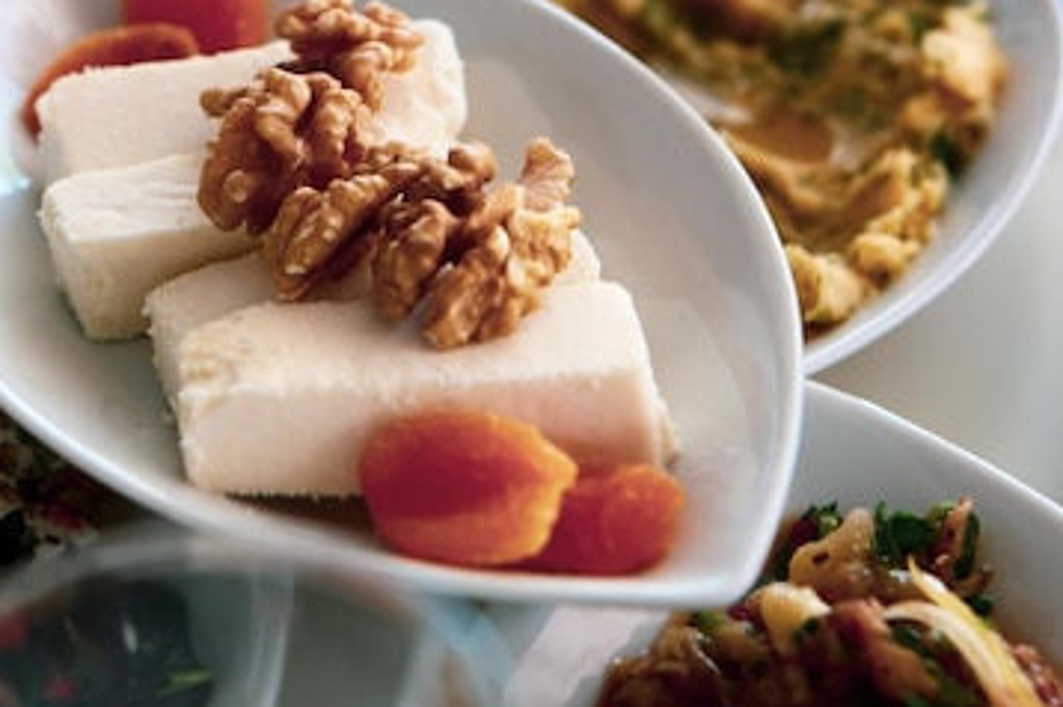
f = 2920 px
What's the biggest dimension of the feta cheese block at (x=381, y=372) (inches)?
3.3
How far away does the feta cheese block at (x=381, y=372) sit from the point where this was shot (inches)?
19.8
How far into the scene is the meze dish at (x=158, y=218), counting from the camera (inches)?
21.2
